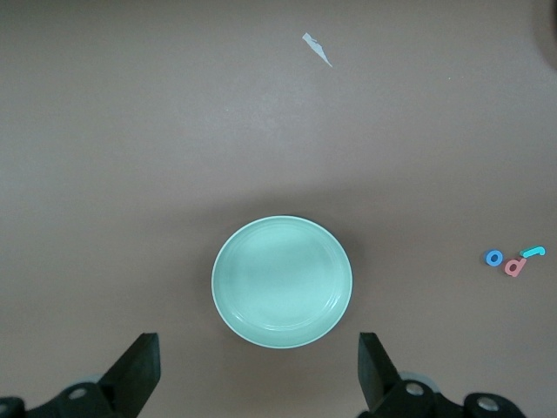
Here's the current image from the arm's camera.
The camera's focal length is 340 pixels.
In the gripper's forward direction, the gap from the tips to the green plate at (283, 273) measures 32.8cm.
Horizontally, the green plate is offset from the gripper to the right.
